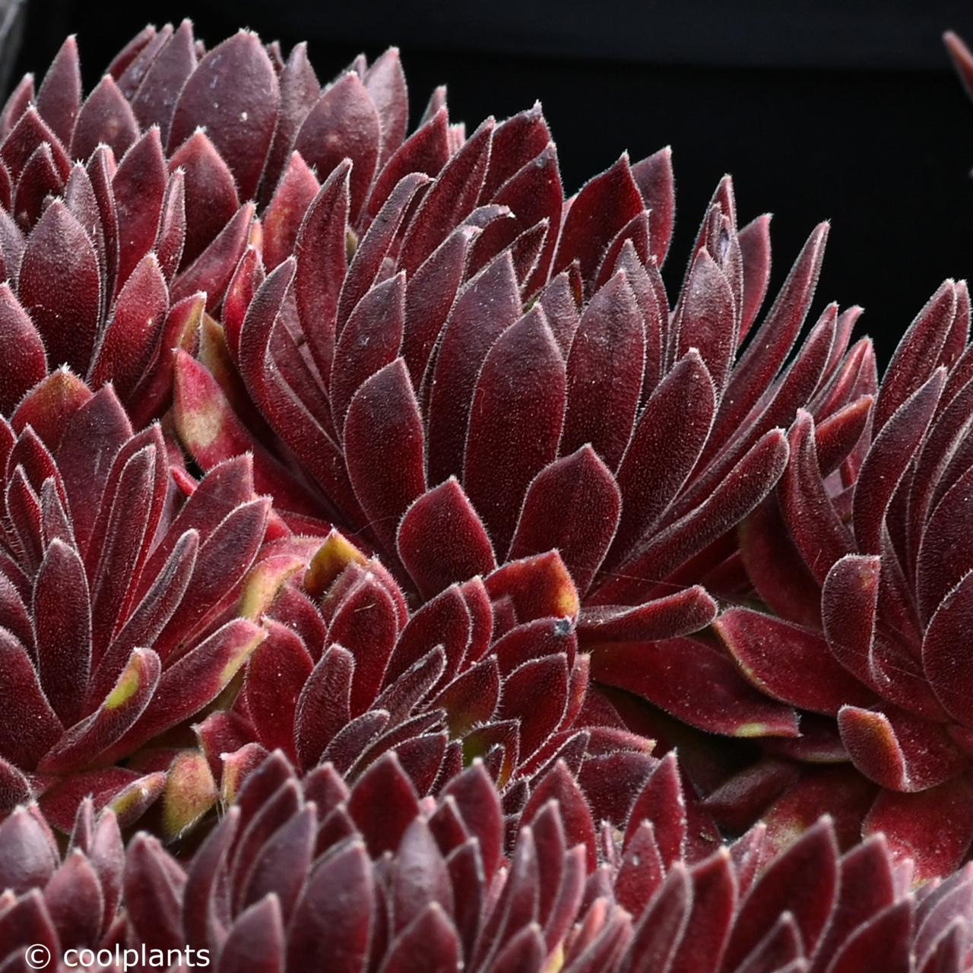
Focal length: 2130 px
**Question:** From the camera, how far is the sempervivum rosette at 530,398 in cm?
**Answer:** 20.2 cm

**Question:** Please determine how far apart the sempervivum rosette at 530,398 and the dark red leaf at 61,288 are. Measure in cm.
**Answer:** 4.9 cm

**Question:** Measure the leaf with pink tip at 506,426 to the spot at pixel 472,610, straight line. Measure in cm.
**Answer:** 1.9 cm

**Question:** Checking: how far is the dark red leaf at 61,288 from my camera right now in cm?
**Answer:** 21.2 cm

